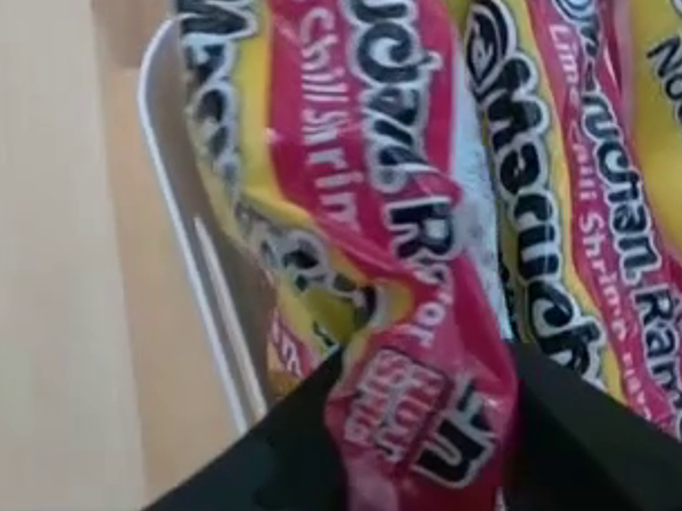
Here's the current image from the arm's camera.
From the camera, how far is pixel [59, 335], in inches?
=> Roughly 8.7 in.
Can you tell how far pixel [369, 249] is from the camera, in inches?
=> Roughly 3.3 in.
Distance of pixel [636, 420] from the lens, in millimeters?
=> Roughly 76 mm.
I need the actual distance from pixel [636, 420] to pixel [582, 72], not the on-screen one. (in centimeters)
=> Roughly 8.6 cm.
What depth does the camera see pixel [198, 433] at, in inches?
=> Roughly 8.5 in.
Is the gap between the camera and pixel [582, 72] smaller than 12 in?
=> Yes.
